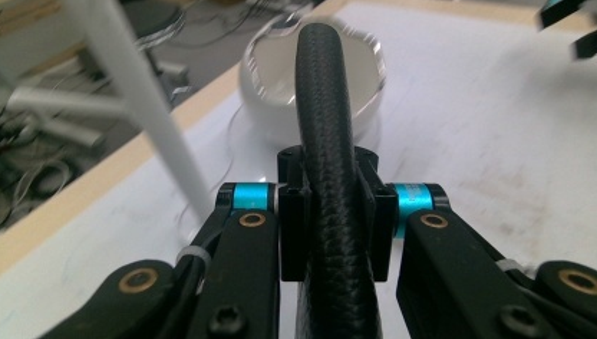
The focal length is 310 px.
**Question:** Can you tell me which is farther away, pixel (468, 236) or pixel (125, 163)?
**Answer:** Pixel (125, 163)

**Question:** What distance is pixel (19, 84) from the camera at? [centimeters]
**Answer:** 132.7 centimetres

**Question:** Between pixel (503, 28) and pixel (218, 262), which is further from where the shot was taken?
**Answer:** Pixel (503, 28)

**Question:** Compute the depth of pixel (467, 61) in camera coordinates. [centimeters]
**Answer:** 41.6 centimetres

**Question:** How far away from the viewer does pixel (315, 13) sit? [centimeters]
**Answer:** 60.2 centimetres

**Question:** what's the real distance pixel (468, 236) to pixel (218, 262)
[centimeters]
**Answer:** 5.4 centimetres

